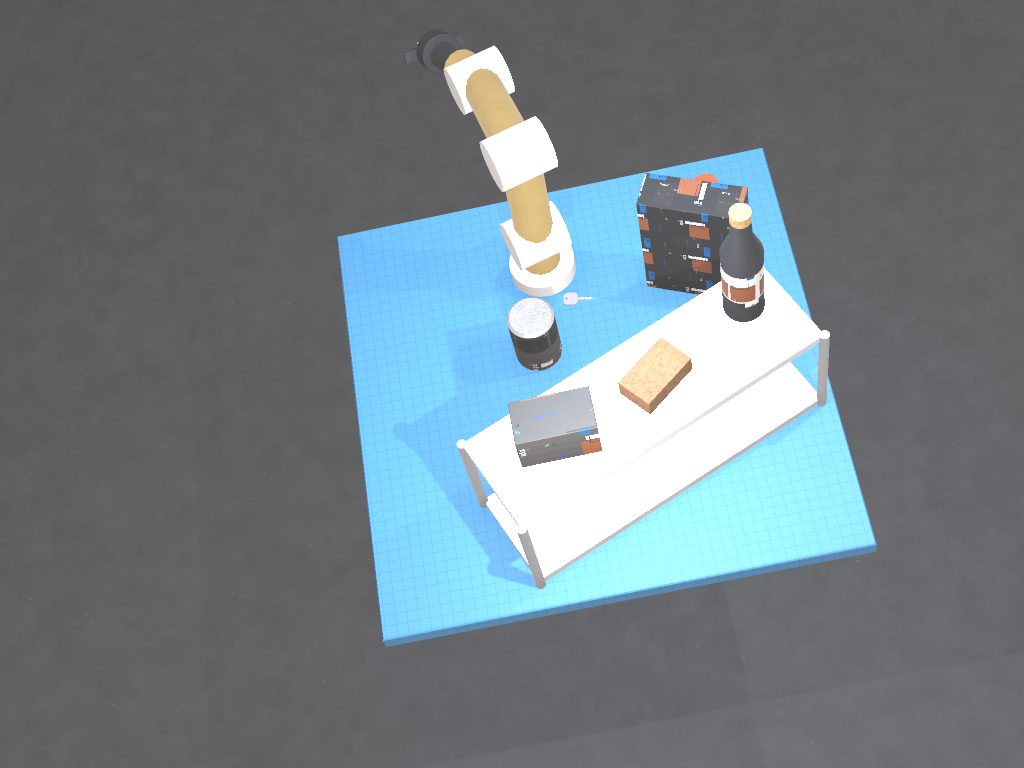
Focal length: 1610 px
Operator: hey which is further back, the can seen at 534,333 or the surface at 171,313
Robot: The surface at 171,313.
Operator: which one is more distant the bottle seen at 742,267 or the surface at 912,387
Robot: The surface at 912,387, it's more distant.
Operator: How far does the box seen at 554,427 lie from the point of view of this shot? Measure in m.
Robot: Looks like 2.18 m.
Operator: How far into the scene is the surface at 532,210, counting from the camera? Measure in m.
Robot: The camera is 2.43 m from the surface at 532,210.
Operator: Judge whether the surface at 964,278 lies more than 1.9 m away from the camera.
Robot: Yes.
